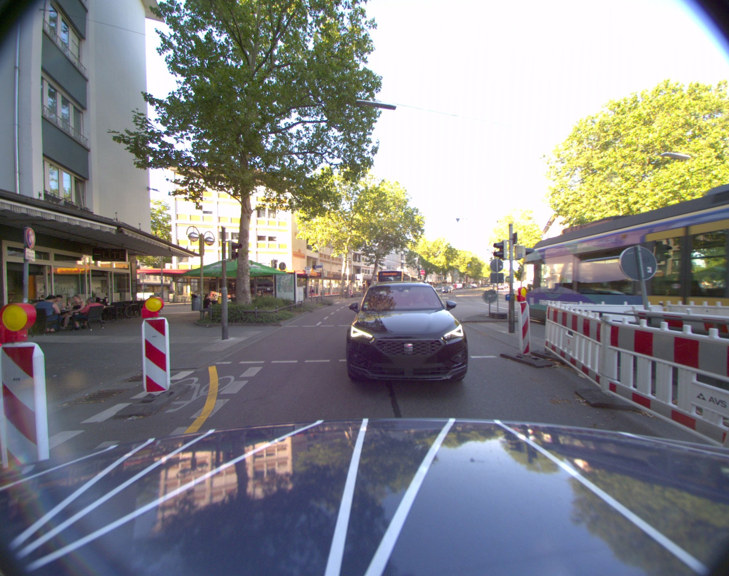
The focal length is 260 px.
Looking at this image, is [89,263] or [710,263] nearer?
[710,263]

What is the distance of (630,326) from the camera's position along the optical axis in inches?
153

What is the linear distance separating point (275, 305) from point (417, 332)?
381 inches

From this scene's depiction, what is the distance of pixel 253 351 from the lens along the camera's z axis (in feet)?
22.6

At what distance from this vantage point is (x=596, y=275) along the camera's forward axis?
7.28 metres

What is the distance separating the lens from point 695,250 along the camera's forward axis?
5.03 metres

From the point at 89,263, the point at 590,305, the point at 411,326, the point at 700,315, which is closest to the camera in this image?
the point at 411,326

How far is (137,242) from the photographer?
1113 centimetres

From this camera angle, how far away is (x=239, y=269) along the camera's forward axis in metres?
11.9

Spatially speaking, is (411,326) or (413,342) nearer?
(413,342)

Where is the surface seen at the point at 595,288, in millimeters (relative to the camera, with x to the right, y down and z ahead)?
(6681, -62, 7453)

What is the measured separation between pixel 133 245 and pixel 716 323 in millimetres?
18279

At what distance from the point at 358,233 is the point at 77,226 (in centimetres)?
2375

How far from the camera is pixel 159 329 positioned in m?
10.1

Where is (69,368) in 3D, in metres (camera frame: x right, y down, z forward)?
(-6.24, 1.63, 5.40)

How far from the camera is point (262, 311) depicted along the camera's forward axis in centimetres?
1136

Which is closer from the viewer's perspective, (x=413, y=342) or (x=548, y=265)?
(x=413, y=342)

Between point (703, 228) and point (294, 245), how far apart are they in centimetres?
3229

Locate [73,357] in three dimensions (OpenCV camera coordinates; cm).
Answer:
(-702, 161, 615)

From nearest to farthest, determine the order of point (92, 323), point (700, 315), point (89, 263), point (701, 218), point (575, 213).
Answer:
point (700, 315)
point (701, 218)
point (92, 323)
point (89, 263)
point (575, 213)

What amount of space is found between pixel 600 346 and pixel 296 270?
29659 mm

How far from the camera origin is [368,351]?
3566 millimetres

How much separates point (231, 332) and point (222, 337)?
2170 mm
